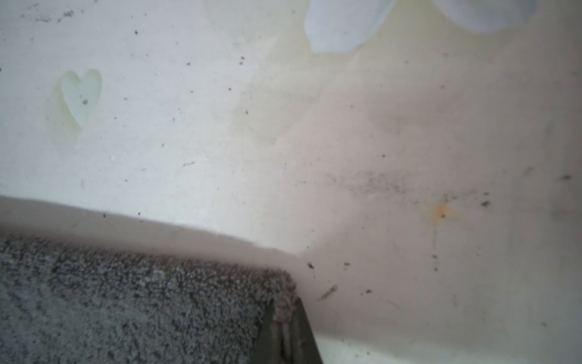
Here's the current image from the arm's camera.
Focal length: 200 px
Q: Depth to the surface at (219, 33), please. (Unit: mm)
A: 105 mm
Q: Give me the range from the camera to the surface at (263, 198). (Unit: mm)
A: 102 mm
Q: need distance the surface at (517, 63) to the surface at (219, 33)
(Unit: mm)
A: 130 mm
